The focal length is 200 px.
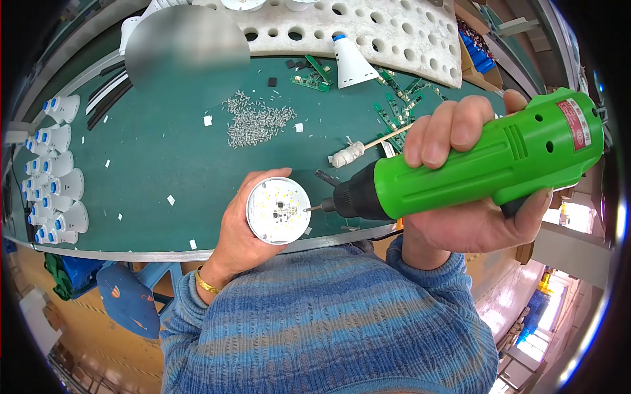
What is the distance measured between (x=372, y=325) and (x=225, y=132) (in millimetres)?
303

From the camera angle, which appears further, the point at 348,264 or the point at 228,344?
the point at 348,264

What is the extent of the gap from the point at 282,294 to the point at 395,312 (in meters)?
0.12

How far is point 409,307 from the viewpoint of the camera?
0.552ft

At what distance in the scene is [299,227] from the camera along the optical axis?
0.697 ft

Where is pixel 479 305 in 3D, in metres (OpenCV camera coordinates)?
(2.805, 1.820, 2.116)

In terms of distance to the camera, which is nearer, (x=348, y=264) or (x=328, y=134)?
(x=348, y=264)

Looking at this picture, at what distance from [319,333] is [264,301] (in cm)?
6.5

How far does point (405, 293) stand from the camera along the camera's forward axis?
7.30 inches

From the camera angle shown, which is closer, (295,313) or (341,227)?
(295,313)

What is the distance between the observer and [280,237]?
0.667 feet

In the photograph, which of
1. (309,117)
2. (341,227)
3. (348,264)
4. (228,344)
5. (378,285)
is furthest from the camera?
(341,227)

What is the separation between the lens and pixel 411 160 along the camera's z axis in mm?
102

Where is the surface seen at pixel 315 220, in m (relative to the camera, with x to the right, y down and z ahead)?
(0.006, 0.037, 0.320)

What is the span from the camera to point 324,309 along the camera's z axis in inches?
6.80

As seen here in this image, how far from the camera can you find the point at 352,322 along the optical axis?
0.522 ft

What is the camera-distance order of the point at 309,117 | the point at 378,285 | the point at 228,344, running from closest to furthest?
1. the point at 228,344
2. the point at 378,285
3. the point at 309,117

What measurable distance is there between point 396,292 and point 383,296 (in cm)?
1.6

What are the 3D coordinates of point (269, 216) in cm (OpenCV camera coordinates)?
(-4.3, 2.0, 20.0)

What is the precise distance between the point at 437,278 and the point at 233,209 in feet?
0.86

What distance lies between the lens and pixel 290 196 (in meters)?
0.21

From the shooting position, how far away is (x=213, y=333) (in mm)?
149

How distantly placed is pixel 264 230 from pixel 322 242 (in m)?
0.15
